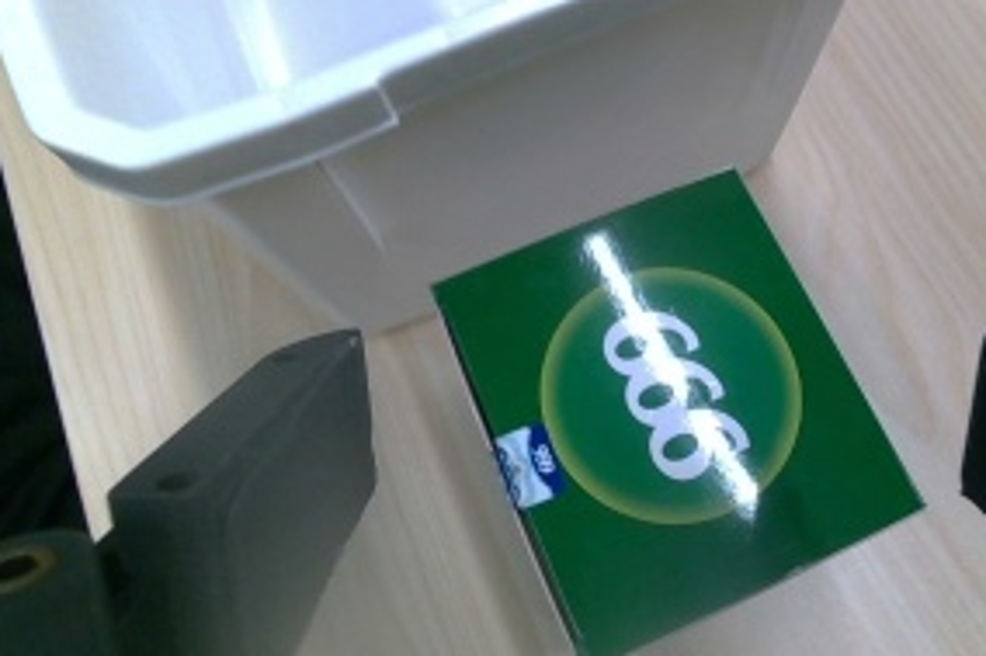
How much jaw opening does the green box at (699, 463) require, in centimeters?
It measures about 7.2 cm.
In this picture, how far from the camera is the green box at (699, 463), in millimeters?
Looks like 149 mm.
